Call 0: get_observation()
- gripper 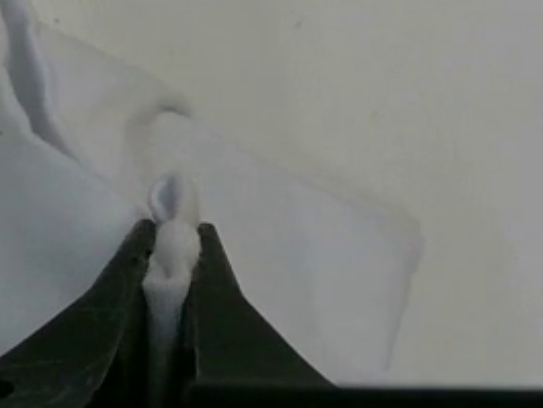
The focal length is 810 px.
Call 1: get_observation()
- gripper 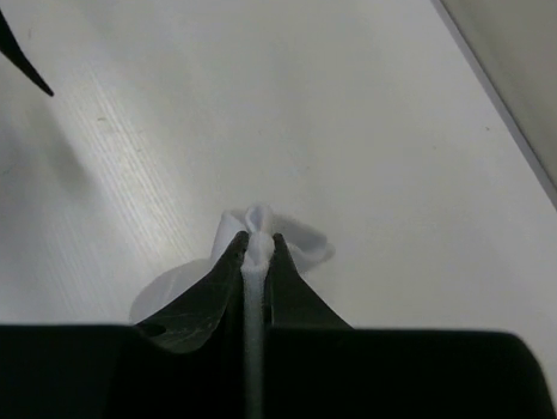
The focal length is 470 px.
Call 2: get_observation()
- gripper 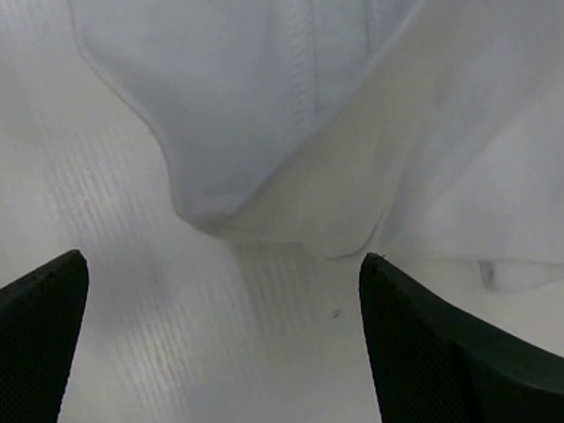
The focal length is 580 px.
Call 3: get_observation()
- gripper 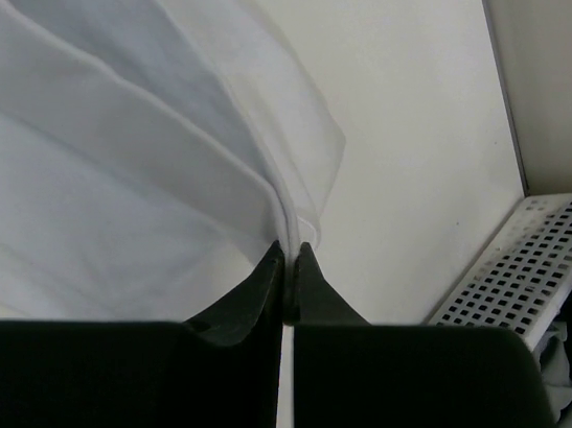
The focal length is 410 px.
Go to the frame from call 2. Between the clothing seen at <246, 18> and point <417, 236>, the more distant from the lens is point <417, 236>.
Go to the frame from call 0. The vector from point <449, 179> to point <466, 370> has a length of 0.108 meters.
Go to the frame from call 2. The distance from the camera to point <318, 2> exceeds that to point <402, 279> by 0.058 meters.
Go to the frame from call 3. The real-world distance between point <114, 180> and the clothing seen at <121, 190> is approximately 0.006 meters.
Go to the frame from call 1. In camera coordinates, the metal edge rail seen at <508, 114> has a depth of 0.577 meters.
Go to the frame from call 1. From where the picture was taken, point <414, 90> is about 0.553 meters away.
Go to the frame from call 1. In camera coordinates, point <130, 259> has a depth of 0.455 meters.
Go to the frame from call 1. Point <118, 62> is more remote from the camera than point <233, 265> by 0.373 meters.
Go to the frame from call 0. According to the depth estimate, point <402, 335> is 0.453 meters from the camera.
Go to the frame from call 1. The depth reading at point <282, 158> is 0.504 meters.
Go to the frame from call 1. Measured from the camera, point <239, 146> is 0.496 meters away.
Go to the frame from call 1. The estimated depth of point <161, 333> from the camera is 0.073 meters.
